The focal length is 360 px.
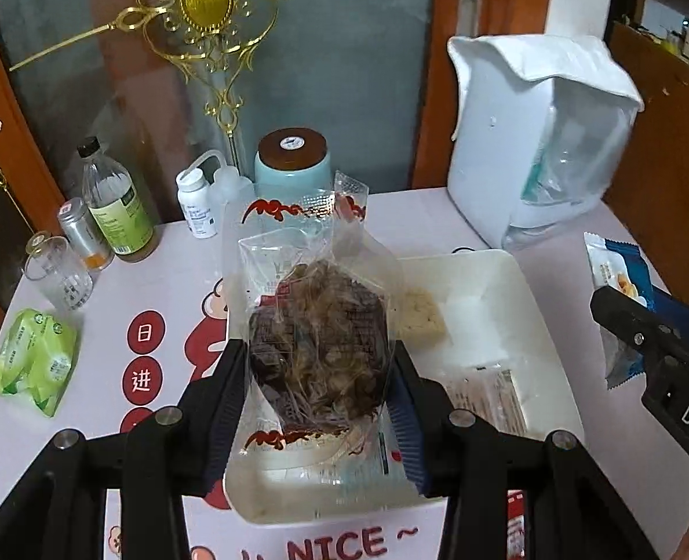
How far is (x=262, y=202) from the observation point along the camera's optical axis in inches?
5.14

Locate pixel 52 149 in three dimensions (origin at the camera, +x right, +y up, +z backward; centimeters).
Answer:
(-44.3, 19.5, -38.4)

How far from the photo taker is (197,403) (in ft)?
0.259

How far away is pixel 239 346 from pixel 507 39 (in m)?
0.403

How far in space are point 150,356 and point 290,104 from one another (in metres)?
0.391

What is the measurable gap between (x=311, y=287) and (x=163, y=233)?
50.2 cm

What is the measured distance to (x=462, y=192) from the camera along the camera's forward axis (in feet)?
1.655

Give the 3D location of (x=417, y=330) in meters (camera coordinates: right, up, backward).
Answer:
(0.078, -0.054, -0.375)

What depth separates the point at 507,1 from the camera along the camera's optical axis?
1.159 ft

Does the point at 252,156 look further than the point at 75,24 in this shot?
Yes

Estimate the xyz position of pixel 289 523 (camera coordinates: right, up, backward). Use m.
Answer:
(-0.036, -0.183, -0.221)

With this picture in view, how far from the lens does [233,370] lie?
0.093 meters

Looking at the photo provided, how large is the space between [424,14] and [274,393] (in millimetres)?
508

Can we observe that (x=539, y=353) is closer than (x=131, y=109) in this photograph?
Yes

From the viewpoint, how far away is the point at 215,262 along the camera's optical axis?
479 millimetres

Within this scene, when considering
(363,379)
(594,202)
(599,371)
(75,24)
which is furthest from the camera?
(594,202)

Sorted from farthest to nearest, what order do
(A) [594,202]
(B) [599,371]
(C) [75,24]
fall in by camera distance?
(A) [594,202] > (B) [599,371] > (C) [75,24]

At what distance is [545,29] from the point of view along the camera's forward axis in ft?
1.254

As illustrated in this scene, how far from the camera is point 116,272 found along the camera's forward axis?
460 millimetres

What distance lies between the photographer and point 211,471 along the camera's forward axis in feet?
0.216

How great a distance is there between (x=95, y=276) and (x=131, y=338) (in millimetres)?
146

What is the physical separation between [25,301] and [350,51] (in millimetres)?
642

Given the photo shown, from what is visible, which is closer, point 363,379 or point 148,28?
point 363,379
